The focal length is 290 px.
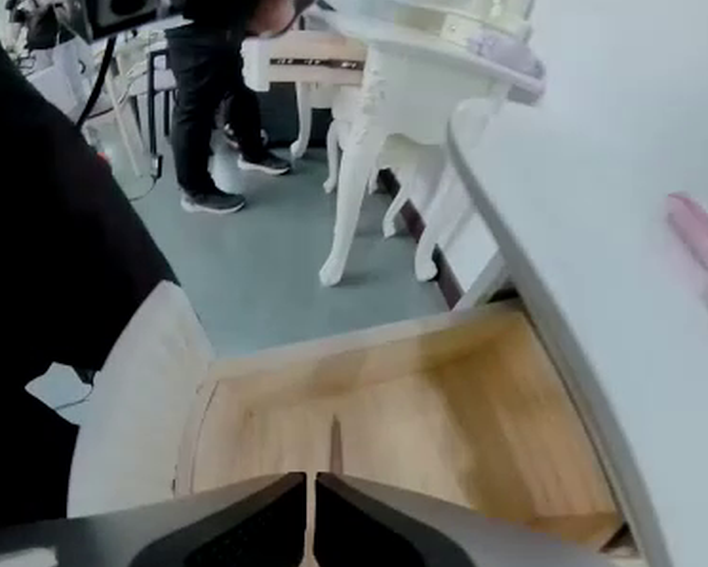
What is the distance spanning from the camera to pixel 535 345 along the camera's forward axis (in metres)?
0.25

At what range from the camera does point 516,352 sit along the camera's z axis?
0.27 m

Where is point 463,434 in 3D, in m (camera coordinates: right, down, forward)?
(0.123, 0.158, 0.276)

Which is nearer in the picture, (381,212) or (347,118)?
(347,118)

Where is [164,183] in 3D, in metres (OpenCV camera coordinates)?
(-1.108, -0.650, 1.523)

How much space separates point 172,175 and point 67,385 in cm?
136.3

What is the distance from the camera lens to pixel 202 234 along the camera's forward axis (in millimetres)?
1224

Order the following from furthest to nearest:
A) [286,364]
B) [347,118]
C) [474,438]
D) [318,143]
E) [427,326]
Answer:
1. [318,143]
2. [347,118]
3. [474,438]
4. [427,326]
5. [286,364]

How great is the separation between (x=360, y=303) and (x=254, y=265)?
1.490 feet

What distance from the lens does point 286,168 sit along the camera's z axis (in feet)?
5.35

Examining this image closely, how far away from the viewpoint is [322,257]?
3.908 feet

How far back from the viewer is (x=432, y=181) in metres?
1.21

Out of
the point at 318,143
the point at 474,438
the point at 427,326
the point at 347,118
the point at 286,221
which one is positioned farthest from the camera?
the point at 318,143

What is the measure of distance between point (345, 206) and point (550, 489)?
787 mm

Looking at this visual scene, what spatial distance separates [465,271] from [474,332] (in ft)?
2.59

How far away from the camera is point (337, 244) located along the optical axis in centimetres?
96.8

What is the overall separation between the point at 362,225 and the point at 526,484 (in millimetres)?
1249

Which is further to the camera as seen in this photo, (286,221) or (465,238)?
(286,221)

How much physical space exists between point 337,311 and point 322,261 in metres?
0.26

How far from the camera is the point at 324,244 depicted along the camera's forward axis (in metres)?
1.25

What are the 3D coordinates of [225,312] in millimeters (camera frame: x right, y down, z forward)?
(-453, 94, 952)

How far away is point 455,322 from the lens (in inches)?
9.43

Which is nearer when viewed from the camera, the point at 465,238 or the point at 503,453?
the point at 503,453
